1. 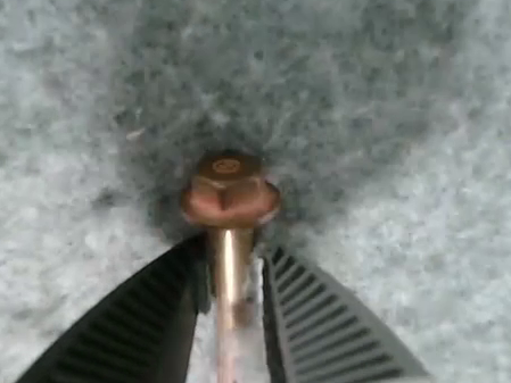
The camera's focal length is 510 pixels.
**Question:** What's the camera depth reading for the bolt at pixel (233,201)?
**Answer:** 10.4 centimetres.

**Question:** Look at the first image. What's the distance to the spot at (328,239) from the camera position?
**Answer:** 11.7 centimetres.

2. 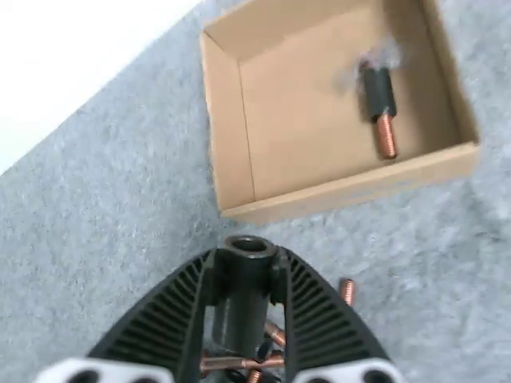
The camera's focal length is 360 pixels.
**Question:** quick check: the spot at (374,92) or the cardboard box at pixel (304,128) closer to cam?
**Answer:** The spot at (374,92).

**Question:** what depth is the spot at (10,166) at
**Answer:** 48.9 centimetres.

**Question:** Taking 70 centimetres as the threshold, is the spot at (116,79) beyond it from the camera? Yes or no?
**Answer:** No.

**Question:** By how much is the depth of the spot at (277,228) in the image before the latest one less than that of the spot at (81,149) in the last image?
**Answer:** 31.9 centimetres.

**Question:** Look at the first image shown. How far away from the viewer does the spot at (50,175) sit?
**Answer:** 10.3 centimetres.

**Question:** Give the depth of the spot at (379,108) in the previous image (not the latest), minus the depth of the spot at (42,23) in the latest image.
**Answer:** -22.8 centimetres.

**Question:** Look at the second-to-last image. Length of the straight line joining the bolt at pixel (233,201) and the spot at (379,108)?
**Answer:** 3.6 centimetres.

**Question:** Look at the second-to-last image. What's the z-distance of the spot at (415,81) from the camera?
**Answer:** 10.6 centimetres.

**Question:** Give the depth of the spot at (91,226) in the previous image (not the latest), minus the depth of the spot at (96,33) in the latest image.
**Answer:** -25.3 centimetres.

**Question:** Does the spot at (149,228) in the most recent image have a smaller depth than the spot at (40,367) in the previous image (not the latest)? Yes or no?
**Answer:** No.

